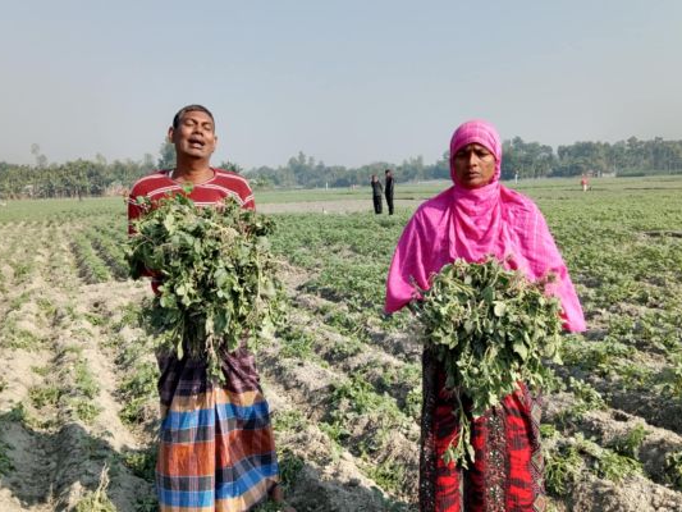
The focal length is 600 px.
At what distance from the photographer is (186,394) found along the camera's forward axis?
3363mm

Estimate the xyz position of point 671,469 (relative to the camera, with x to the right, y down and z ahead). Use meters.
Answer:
(2.33, 1.50, 4.27)

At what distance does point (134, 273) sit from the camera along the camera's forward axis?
3.32 meters

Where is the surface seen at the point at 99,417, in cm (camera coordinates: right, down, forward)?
(-219, 146, 541)

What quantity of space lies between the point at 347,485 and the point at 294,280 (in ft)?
27.7

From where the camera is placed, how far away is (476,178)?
3.00 m

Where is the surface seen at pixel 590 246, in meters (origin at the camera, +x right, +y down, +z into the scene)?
(5.86, -0.22, 14.20)

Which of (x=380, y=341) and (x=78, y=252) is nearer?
(x=380, y=341)

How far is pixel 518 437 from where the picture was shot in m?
2.91

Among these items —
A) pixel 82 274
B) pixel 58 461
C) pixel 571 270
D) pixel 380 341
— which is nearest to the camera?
pixel 58 461

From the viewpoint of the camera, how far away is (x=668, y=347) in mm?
6873

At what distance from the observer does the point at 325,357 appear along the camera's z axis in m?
7.28

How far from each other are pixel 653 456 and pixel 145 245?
3.88 metres

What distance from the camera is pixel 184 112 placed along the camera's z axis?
11.7 feet

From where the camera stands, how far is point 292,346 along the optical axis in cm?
739

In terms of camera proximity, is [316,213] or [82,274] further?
[316,213]

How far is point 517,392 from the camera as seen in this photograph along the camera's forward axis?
9.58 feet

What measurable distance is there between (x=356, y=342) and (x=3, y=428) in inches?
151

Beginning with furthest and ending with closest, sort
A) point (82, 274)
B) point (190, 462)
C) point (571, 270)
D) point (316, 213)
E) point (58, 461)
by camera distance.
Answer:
point (316, 213)
point (82, 274)
point (571, 270)
point (58, 461)
point (190, 462)

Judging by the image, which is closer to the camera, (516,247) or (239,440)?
(516,247)

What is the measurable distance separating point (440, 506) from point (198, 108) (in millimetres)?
2567

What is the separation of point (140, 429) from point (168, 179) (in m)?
2.84

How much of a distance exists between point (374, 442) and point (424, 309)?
2.51 meters
